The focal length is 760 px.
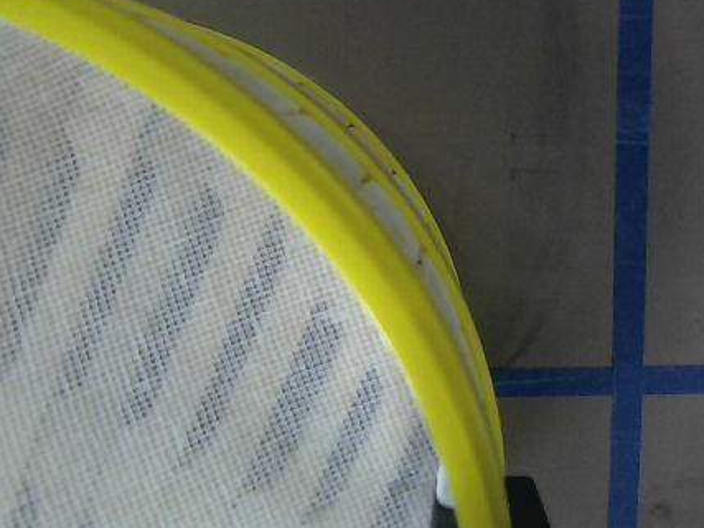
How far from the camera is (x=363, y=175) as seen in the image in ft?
0.423

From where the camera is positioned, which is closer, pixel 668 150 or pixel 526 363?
pixel 668 150

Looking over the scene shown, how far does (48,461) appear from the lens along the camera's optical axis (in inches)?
6.30

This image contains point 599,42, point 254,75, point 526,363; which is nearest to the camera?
point 254,75

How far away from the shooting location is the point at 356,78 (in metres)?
0.229

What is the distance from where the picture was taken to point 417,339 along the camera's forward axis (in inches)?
4.24

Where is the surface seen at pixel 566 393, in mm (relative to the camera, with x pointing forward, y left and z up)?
(245, -70, -42)

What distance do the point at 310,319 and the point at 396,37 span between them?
0.370ft

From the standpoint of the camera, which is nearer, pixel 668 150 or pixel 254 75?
pixel 254 75

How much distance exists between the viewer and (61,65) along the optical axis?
0.138 metres

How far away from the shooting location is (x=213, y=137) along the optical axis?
0.102 m

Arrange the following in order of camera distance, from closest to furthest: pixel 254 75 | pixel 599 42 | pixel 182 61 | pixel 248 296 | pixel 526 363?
pixel 182 61, pixel 254 75, pixel 248 296, pixel 599 42, pixel 526 363

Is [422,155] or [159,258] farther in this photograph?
[422,155]

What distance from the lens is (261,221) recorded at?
143 millimetres

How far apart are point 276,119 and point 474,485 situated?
6.3 centimetres

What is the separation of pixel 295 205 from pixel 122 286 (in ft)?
0.201

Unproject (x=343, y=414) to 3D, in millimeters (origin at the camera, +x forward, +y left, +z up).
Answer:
(149, 1, -29)

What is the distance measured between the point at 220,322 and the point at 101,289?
0.023 metres

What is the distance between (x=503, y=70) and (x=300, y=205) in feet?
0.459

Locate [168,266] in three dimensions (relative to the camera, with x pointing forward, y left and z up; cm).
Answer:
(14.9, 3.4, 0.0)

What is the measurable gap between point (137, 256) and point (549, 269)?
0.134 metres

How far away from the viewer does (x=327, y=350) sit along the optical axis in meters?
0.147

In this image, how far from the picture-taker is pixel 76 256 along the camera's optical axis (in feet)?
0.494
